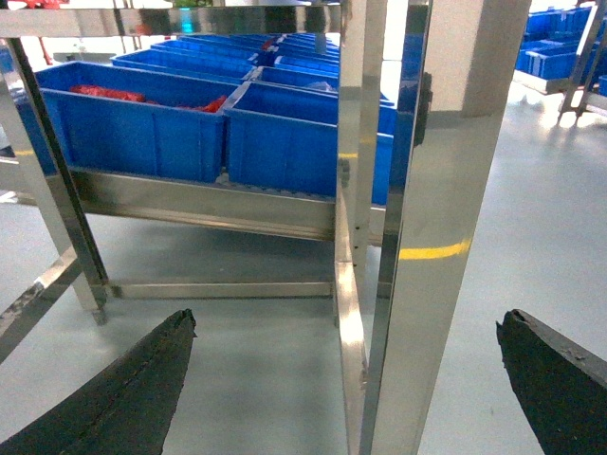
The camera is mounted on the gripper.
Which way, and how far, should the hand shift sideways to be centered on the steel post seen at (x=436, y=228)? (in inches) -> right: 2.0
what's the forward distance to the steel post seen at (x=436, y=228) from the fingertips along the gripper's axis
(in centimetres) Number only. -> 8.6
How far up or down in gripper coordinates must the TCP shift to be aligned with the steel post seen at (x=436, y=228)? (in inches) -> down: 0.8
